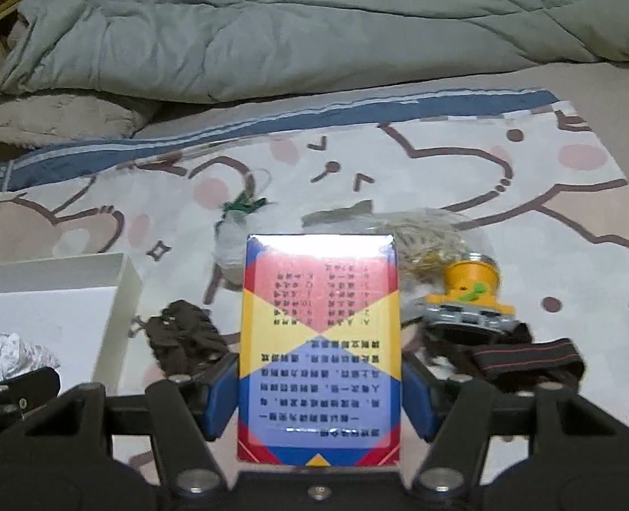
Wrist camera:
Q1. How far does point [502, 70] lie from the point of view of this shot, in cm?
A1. 62.5 cm.

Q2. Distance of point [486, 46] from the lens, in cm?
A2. 60.6 cm.

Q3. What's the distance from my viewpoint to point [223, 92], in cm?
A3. 66.3 cm.

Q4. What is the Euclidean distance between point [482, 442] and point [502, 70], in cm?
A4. 73.0 cm.

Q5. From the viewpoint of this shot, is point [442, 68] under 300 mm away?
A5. No.

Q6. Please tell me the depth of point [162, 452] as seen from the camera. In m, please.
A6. 0.062 m.

